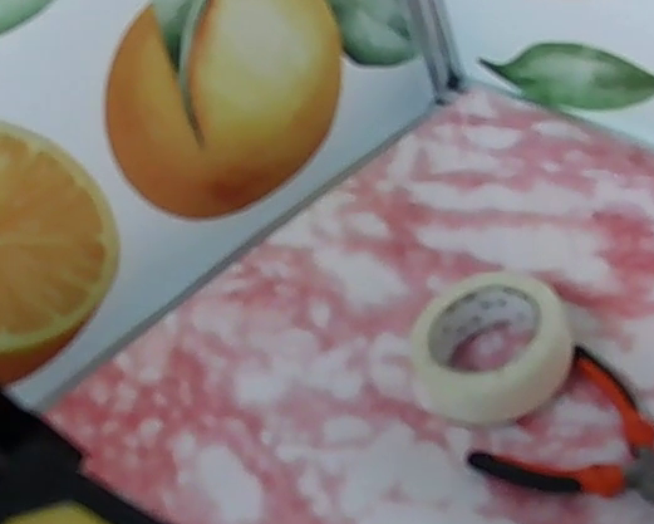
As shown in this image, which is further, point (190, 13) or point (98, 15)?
point (190, 13)

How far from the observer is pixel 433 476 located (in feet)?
1.829

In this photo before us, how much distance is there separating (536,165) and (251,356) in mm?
322

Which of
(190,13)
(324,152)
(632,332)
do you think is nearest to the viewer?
(632,332)

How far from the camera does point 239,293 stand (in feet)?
2.509

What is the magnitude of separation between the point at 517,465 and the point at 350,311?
0.226 m

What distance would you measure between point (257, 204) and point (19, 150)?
27.8 cm

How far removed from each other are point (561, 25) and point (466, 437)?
17.17 inches

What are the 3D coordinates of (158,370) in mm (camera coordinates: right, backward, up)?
(-147, -724, -93)

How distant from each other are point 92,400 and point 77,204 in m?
0.190

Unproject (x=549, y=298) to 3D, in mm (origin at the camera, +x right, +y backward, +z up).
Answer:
(155, -574, -23)

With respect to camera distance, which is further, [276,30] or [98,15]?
[276,30]

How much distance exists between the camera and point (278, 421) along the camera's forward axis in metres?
0.638

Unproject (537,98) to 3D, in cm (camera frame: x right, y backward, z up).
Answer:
(23.0, -88.6, 18.1)

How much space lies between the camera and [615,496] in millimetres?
500

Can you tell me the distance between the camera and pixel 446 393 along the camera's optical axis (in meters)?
0.566

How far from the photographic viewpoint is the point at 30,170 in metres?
0.735

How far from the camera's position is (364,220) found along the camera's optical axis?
789mm

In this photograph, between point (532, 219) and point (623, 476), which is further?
point (532, 219)

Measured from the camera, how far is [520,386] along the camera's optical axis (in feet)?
1.789

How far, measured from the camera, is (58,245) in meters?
0.779

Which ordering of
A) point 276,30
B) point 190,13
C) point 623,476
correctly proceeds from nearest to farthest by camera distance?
1. point 623,476
2. point 190,13
3. point 276,30

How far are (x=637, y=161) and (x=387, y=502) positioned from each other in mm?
402
